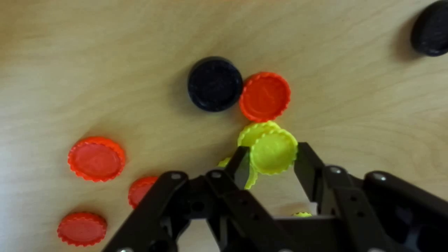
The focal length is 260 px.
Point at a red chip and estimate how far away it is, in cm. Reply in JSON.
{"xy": [265, 97], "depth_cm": 15.9}
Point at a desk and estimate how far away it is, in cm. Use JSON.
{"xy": [115, 70], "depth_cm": 13.9}
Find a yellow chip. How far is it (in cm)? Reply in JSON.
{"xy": [273, 153], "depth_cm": 17.0}
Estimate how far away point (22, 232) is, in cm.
19.1
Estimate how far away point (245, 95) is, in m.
0.156
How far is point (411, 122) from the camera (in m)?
0.199
